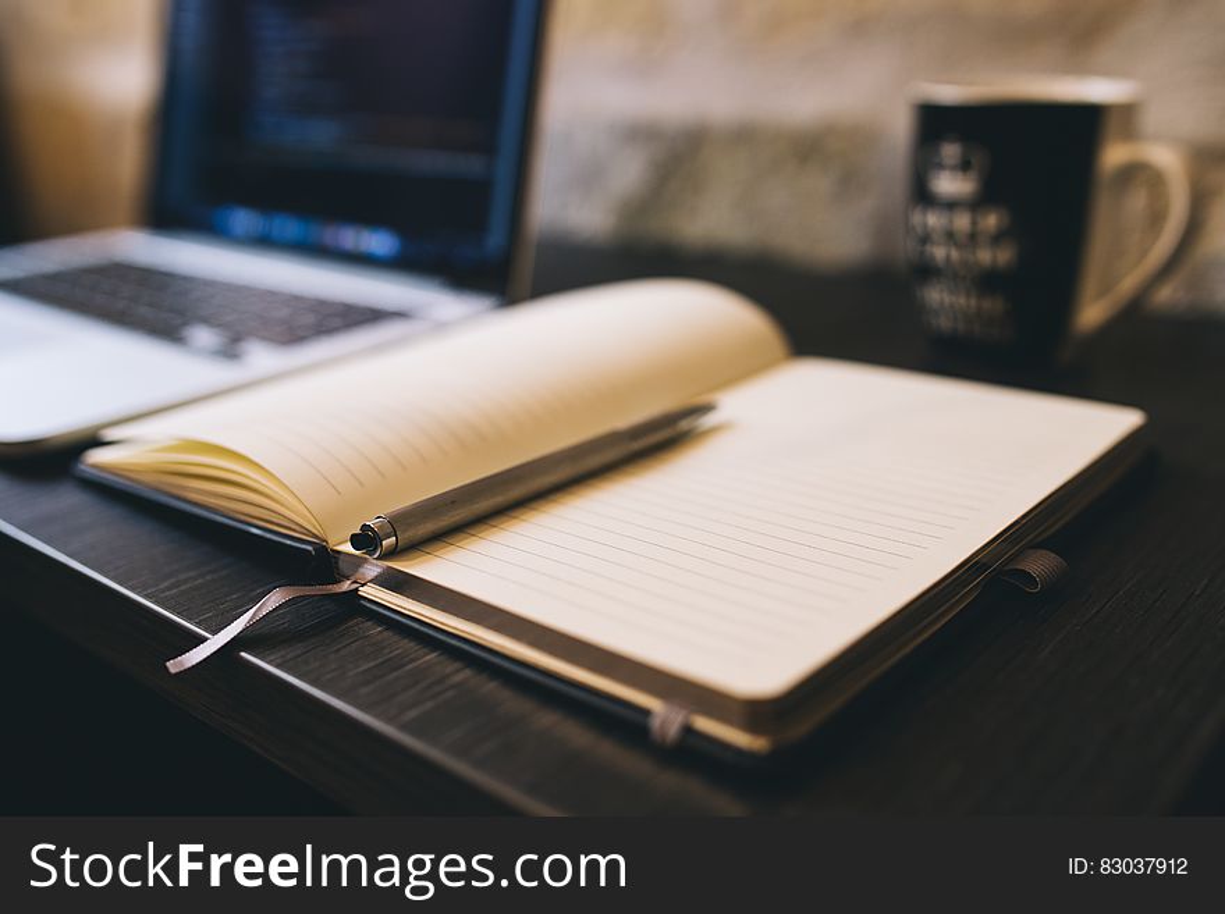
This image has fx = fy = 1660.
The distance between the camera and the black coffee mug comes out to 56.2 cm.
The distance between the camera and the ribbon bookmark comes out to 38.9 cm.
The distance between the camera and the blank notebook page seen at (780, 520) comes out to 42.0 cm.
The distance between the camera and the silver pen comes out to 43.6 cm.
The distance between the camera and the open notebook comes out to 41.8 cm.
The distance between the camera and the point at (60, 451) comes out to 49.9 cm.
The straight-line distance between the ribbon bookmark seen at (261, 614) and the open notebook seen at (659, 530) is 10.0 cm.
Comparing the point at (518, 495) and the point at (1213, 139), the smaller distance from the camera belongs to the point at (518, 495).
